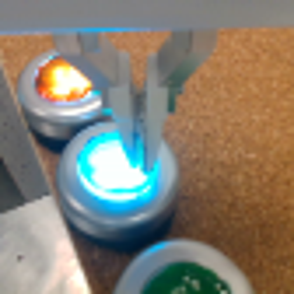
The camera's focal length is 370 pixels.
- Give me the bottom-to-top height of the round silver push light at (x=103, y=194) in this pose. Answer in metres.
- 0.043 m
